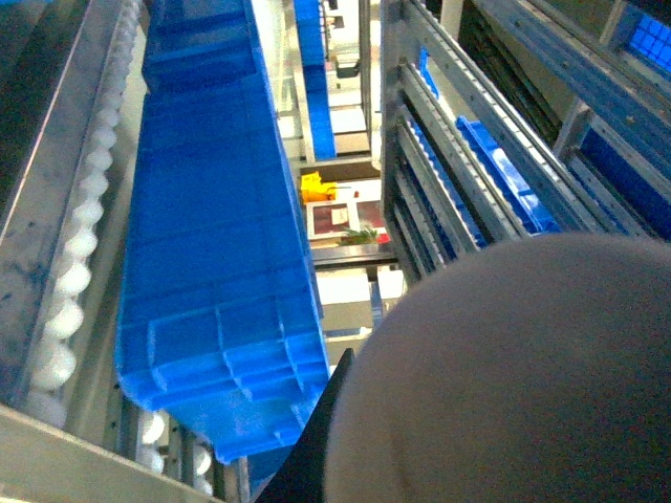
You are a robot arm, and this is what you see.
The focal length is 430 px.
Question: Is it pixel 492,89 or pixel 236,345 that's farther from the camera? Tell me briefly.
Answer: Probably pixel 492,89.

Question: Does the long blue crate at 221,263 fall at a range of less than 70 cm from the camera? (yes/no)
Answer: Yes

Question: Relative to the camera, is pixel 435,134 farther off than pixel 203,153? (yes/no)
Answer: Yes

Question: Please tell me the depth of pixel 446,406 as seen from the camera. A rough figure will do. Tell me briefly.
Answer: 7 cm.

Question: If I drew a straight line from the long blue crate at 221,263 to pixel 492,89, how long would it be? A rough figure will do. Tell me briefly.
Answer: Around 58 cm, point to point.

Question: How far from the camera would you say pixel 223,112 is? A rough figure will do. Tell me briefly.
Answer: Maybe 54 cm.

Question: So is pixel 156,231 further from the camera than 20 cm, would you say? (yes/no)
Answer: Yes

